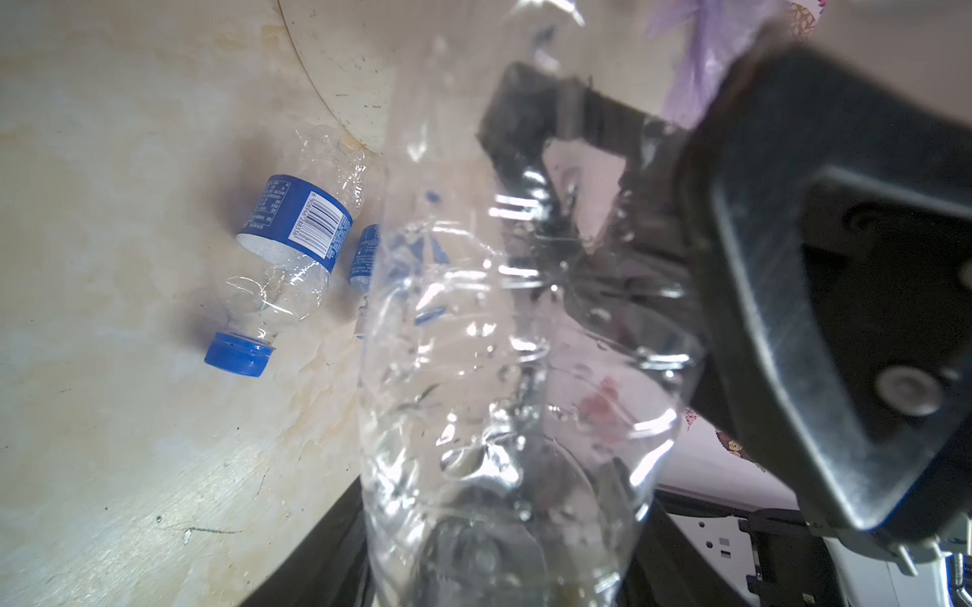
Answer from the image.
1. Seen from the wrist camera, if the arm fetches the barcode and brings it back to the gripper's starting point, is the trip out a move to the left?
yes
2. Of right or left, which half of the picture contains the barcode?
left
